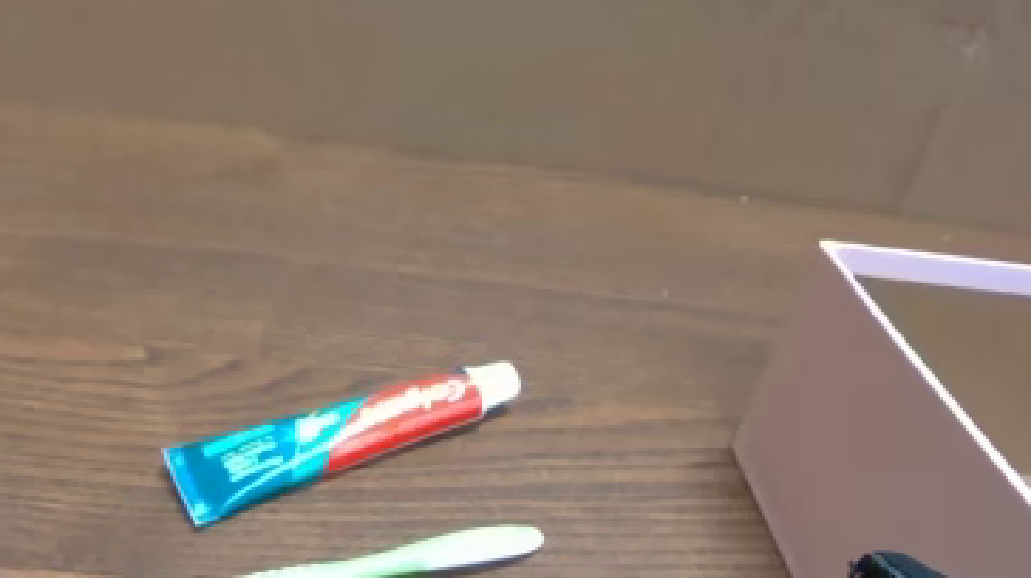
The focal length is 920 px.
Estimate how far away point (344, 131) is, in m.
0.612
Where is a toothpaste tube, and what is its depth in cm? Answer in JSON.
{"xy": [236, 468], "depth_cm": 32.7}
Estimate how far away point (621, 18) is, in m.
0.575
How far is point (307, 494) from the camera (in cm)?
33.6
